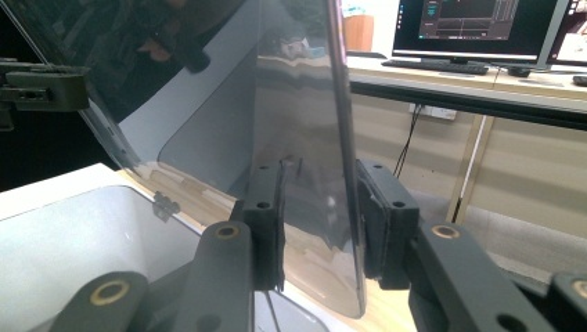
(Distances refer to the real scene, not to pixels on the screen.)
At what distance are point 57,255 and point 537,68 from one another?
157.3cm

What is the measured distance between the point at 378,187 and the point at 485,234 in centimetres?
162.8

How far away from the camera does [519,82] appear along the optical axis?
1.031 metres

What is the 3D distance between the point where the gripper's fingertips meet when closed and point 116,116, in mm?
178

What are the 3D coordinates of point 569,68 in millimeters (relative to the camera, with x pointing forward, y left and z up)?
(1136, -1050, 368)

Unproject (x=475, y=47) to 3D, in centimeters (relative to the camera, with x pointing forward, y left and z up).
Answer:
(130.9, -80.1, 51.6)

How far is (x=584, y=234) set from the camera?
1.035 meters

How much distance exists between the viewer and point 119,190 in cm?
24.9

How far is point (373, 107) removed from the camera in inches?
51.13

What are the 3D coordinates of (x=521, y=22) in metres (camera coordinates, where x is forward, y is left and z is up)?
(1.184, -0.905, 0.566)

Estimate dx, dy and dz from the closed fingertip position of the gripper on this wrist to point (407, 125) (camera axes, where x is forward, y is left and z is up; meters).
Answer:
(1.121, -0.462, 0.171)

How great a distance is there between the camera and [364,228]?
0.088 m

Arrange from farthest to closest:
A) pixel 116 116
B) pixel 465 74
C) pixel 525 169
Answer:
pixel 465 74
pixel 525 169
pixel 116 116

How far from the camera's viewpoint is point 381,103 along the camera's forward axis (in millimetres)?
1270

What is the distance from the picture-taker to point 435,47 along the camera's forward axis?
1403 millimetres

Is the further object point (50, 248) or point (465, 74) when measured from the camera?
point (465, 74)

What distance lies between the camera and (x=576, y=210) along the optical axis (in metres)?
1.023

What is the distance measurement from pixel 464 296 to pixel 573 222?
1.383 meters

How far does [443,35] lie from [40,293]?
159.6 centimetres

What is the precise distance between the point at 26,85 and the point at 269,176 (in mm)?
195

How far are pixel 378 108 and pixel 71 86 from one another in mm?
1222

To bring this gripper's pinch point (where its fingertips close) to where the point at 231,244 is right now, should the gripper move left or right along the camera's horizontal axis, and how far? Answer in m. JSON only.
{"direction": "left", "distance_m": 0.022}

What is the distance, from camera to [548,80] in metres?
1.049

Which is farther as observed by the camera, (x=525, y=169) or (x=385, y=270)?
(x=525, y=169)

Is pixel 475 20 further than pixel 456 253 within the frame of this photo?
Yes

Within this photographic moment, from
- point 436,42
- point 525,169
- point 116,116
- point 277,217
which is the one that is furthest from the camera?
point 436,42

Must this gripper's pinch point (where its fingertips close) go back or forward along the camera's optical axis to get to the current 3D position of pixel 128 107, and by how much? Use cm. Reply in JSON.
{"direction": "forward", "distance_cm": 9.1}
